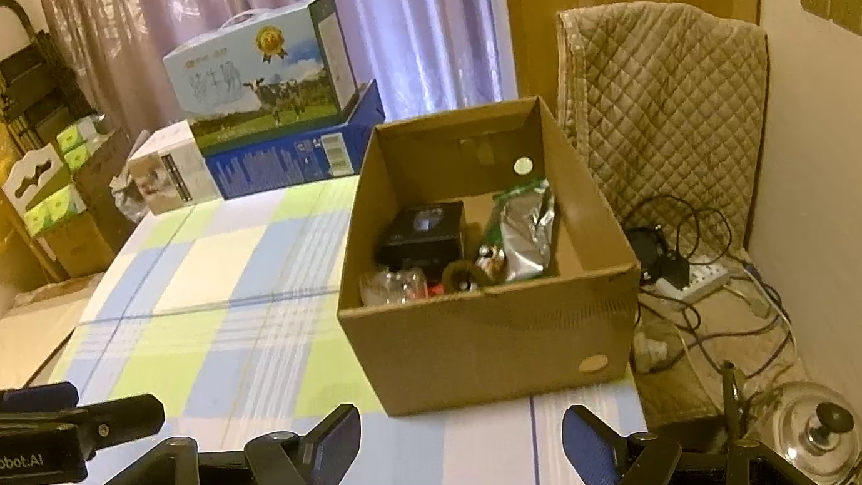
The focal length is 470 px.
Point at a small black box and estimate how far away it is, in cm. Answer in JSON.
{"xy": [422, 237], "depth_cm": 45.2}
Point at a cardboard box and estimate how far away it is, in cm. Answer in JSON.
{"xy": [561, 330], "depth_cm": 33.5}
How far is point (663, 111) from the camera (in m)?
0.757
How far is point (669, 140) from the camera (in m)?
0.792
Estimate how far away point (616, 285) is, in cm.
30.9
